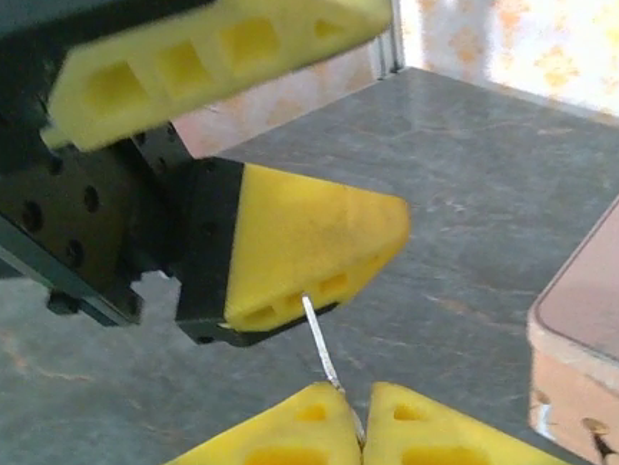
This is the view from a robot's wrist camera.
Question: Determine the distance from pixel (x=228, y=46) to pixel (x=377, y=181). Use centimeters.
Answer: 47.5 cm.

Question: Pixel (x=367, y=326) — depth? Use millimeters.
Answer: 408 mm.

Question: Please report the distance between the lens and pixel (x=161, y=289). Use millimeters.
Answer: 490 mm.

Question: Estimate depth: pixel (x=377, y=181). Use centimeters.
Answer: 56.3 cm.

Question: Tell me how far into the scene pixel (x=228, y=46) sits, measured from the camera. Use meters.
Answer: 0.096 m.

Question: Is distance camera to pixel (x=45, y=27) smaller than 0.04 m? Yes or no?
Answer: No.

